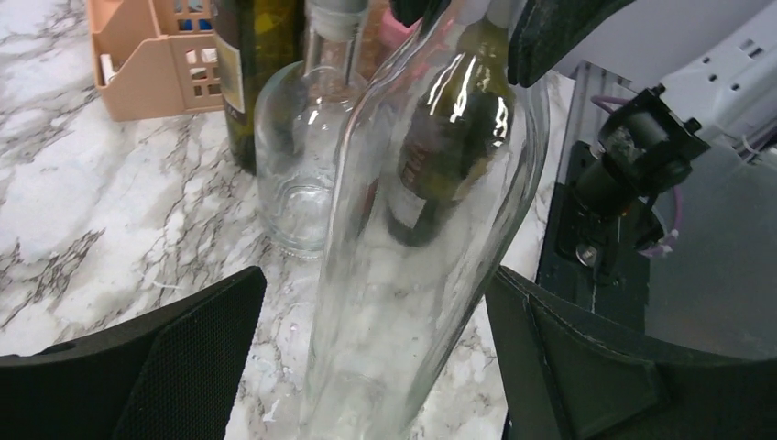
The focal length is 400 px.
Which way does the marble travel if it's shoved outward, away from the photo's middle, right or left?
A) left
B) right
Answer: A) left
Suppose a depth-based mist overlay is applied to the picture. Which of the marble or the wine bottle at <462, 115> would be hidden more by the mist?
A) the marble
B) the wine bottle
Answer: A) the marble
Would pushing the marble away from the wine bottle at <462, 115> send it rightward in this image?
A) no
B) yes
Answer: A) no
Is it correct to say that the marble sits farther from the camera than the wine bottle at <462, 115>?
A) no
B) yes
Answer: B) yes
